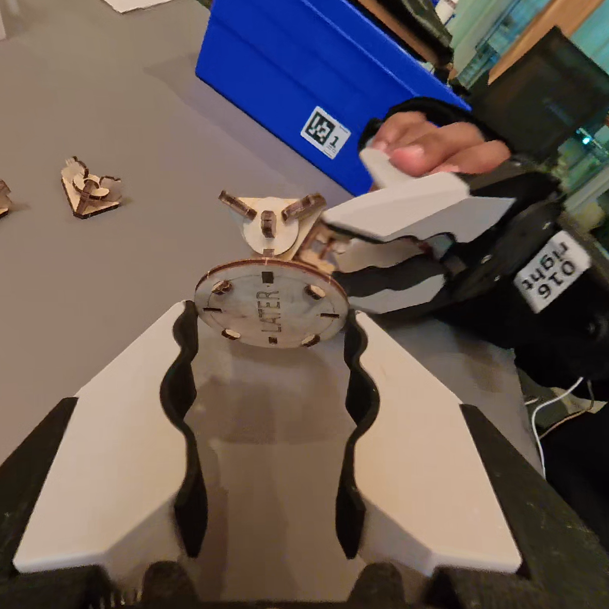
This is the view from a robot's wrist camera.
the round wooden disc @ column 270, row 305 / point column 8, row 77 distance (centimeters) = 24.4
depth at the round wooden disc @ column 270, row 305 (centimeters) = 14.0
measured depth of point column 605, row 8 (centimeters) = 483.6
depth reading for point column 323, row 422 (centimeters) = 21.6
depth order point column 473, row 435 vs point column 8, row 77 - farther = point column 8, row 77
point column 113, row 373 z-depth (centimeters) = 9.8
